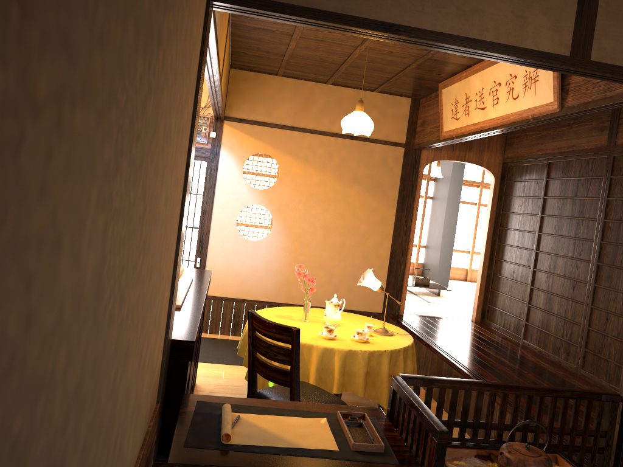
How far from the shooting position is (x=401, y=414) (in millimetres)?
2253

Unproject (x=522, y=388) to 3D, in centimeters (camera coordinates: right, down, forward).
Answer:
(98, 79, 251)

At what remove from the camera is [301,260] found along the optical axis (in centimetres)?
632

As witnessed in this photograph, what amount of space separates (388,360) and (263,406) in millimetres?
1685

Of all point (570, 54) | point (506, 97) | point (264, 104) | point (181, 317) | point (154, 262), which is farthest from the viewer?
point (264, 104)

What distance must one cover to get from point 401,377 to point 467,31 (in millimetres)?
1590

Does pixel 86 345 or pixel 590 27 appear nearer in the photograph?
pixel 86 345

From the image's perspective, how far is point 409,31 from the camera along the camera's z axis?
239cm

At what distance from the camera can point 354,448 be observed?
6.47ft

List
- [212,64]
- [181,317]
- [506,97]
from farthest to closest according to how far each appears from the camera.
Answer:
[506,97]
[212,64]
[181,317]

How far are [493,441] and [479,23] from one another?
1927 mm

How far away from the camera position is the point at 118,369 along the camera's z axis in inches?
46.6

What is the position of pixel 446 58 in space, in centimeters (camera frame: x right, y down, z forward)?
(117, -138, 466)

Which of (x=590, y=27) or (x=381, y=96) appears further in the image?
(x=381, y=96)

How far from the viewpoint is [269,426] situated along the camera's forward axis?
6.83ft

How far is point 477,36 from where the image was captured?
2.44 meters

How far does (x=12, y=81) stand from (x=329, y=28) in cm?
212

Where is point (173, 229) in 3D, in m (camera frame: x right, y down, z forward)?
(-0.52, 0.04, 2.02)

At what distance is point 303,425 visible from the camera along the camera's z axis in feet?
7.00

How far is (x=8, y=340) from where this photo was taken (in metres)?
0.52

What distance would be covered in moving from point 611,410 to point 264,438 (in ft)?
5.65

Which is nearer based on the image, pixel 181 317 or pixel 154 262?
pixel 154 262

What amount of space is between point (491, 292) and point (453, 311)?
79 centimetres
